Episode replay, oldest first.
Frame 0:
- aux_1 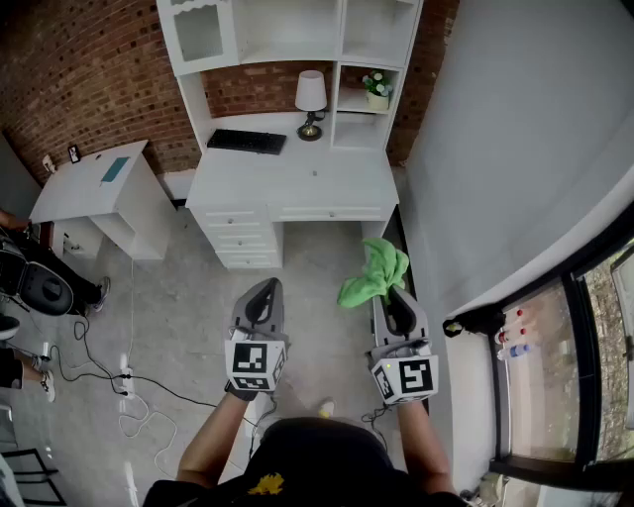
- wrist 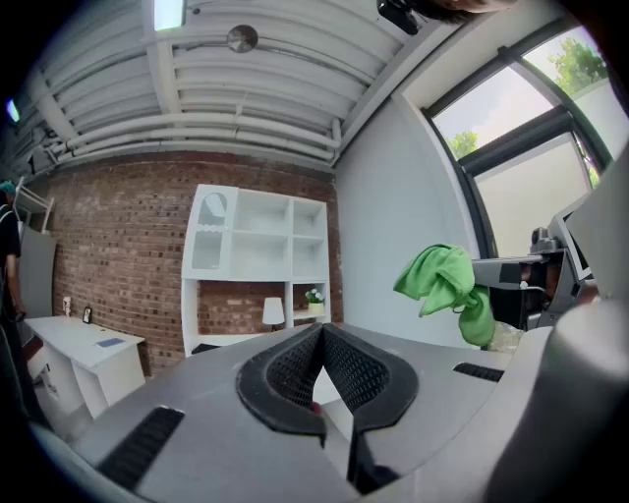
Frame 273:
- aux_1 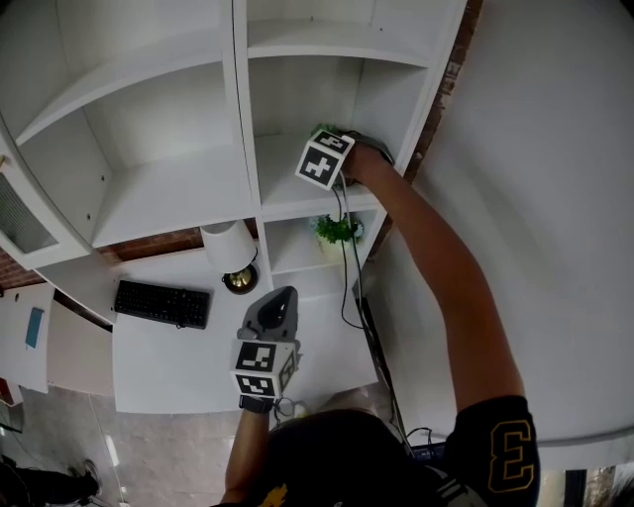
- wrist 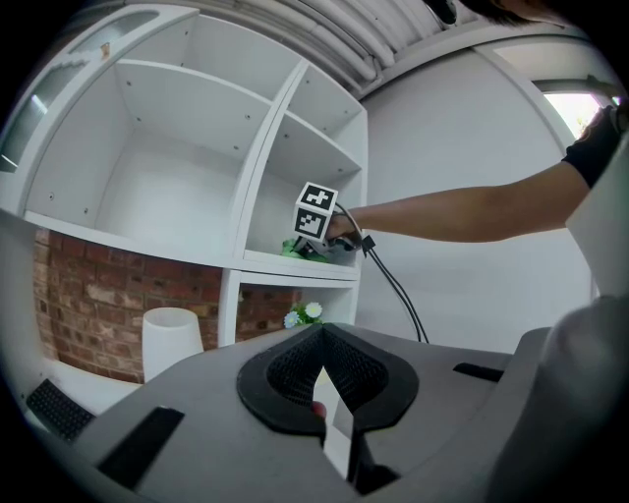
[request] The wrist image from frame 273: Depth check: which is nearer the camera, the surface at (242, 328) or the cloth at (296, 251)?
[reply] cloth at (296, 251)
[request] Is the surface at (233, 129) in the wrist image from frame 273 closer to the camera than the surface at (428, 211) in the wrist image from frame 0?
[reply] yes
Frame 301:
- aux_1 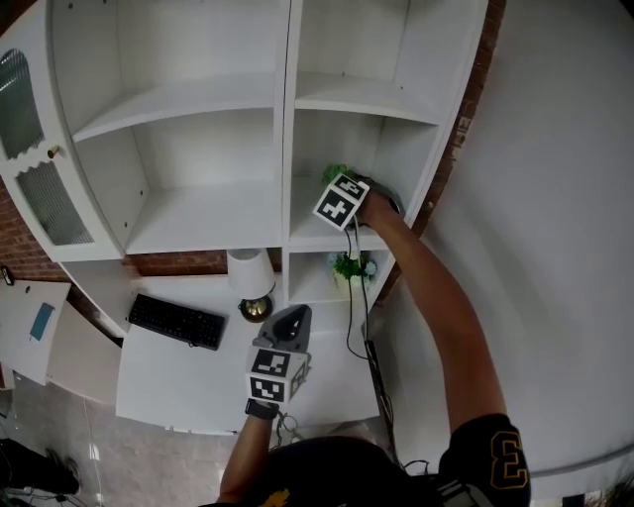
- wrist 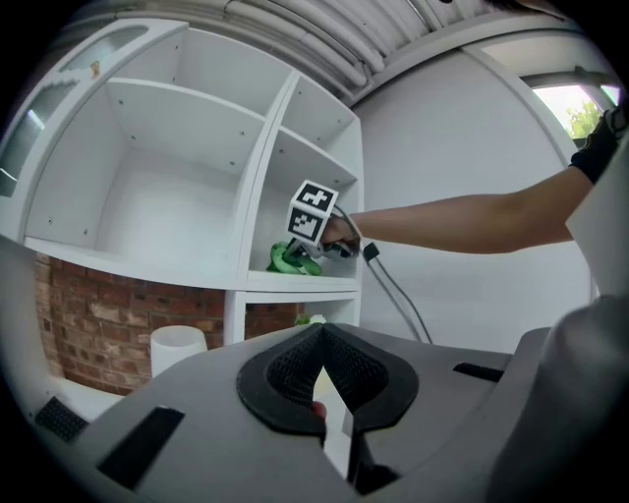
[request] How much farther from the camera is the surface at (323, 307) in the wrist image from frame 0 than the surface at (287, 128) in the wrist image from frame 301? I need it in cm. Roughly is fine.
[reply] 56
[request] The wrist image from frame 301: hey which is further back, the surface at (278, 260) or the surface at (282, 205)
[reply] surface at (282, 205)
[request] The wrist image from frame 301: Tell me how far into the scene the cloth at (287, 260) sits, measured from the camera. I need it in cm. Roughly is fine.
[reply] 35
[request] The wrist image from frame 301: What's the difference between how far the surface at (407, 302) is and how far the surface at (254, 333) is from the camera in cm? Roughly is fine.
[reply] 8
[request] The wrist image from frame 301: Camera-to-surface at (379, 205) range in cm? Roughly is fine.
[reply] 72
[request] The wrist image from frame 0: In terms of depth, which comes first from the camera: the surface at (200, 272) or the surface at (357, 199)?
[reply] surface at (200, 272)
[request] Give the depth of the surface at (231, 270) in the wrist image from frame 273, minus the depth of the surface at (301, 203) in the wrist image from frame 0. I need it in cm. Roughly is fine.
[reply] -99
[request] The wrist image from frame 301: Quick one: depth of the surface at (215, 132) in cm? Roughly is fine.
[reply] 24
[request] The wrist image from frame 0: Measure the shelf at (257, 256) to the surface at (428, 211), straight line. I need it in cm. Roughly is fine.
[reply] 125
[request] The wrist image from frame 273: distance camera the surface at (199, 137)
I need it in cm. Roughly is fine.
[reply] 29
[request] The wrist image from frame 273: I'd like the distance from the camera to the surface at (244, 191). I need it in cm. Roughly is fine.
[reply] 21
